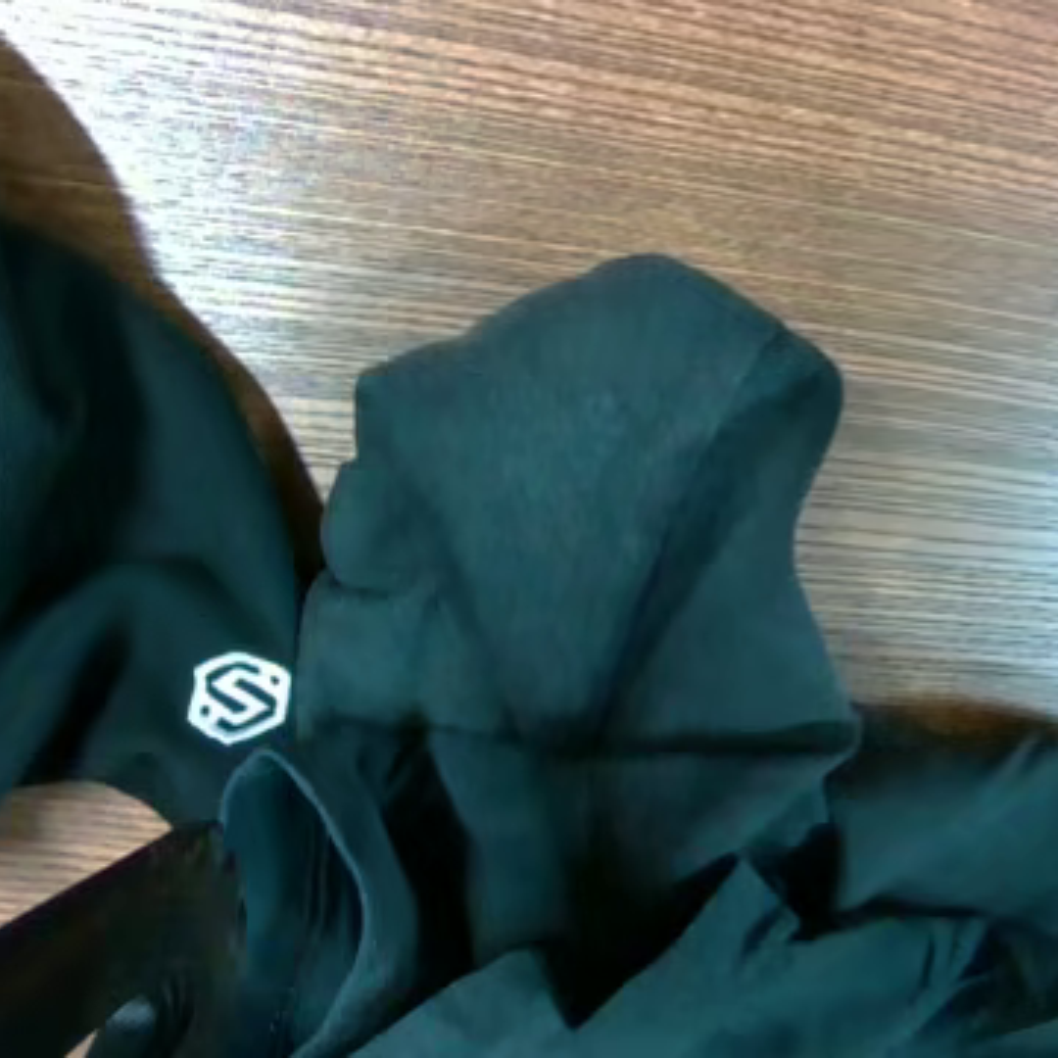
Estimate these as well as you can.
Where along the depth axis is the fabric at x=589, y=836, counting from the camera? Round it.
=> 19 centimeters
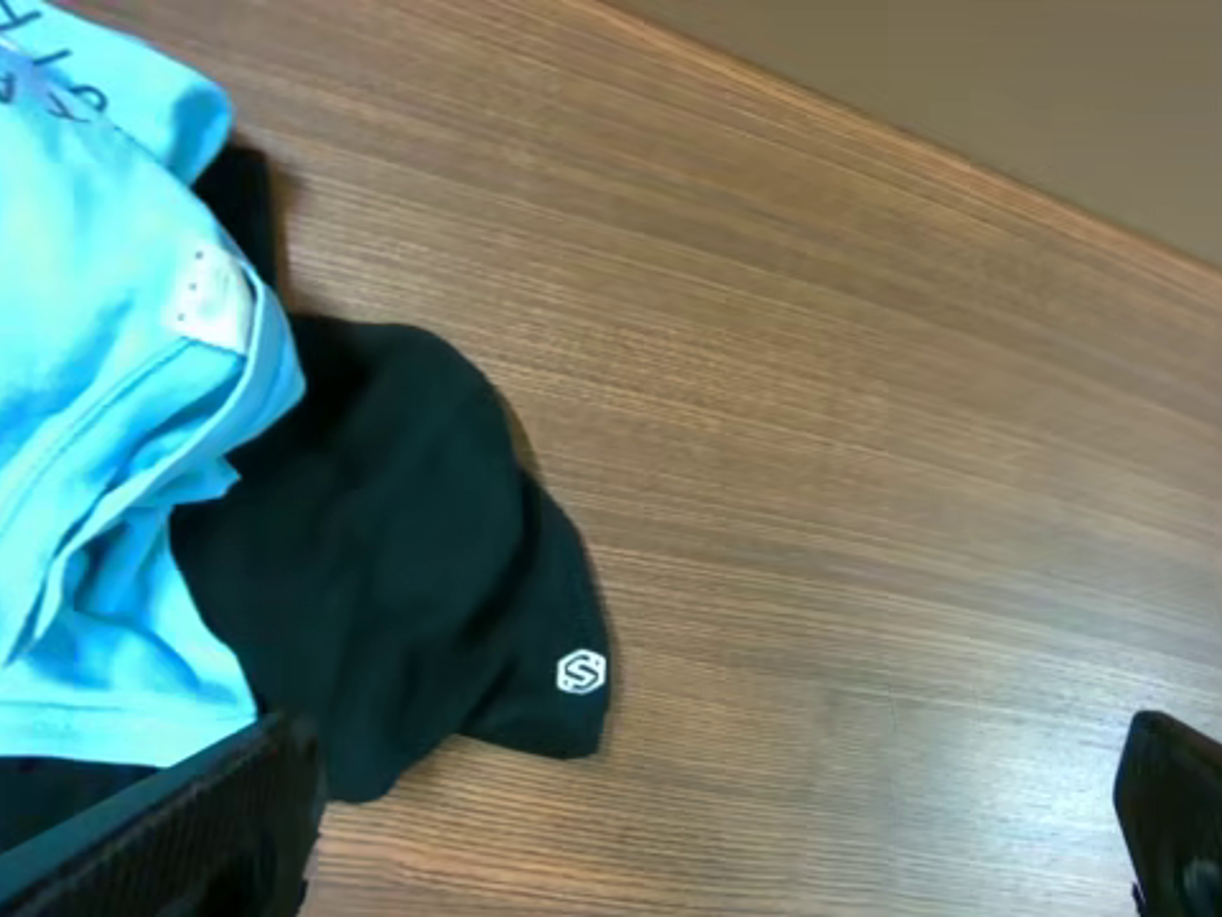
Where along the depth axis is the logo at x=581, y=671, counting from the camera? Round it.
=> 31 centimeters
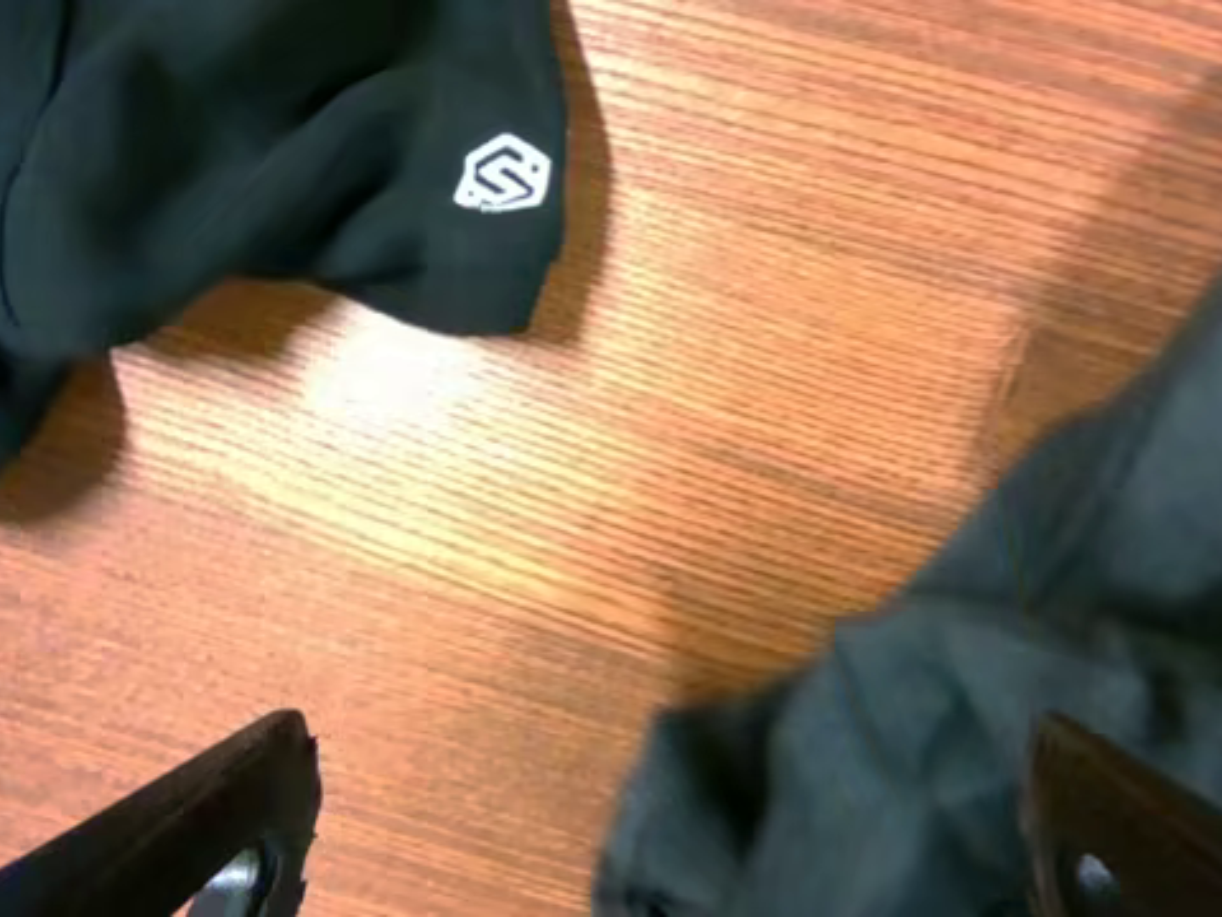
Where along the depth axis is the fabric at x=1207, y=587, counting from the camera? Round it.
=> 18 centimeters
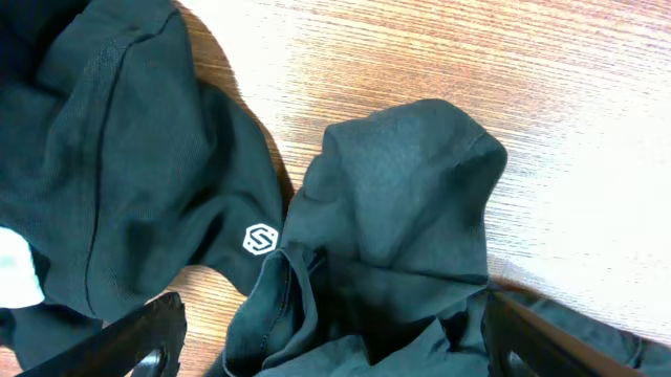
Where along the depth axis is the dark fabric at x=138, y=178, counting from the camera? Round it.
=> 16 centimeters
